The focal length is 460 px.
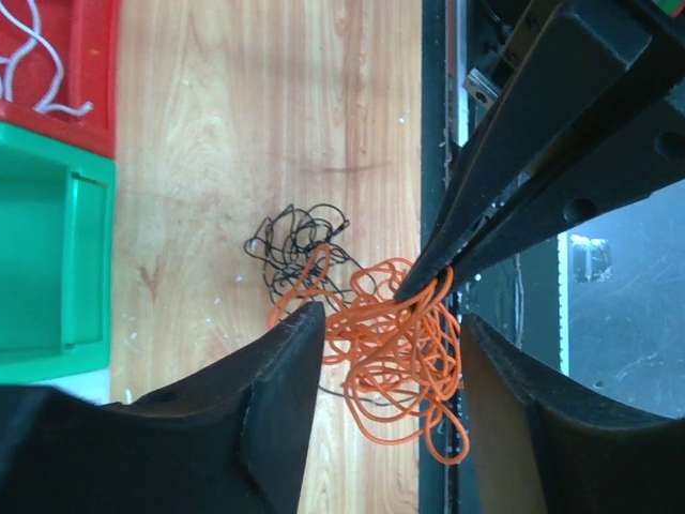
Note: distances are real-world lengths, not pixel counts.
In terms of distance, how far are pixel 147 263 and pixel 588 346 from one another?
406mm

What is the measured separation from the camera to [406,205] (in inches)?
15.23

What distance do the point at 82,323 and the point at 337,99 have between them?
0.238m

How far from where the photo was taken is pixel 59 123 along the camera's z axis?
0.835 feet

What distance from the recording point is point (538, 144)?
0.410 ft

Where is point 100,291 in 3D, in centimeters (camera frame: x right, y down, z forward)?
(-13.5, 2.0, 27.5)

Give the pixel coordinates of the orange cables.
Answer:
(385,374)

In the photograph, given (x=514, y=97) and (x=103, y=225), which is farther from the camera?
(x=103, y=225)

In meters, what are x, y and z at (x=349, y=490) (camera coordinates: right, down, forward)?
(0.006, 0.178, 0.351)

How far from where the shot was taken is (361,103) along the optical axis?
1.247 ft

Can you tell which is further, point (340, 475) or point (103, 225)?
point (340, 475)

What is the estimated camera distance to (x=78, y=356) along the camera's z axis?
25.8 cm

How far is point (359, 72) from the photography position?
382 millimetres

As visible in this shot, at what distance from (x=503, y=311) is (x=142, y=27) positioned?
0.358 meters

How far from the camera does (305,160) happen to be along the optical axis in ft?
1.182

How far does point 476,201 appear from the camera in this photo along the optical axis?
0.145 metres

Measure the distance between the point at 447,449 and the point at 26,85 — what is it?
0.398m

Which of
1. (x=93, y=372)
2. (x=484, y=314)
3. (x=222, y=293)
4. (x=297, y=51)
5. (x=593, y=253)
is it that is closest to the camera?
(x=93, y=372)
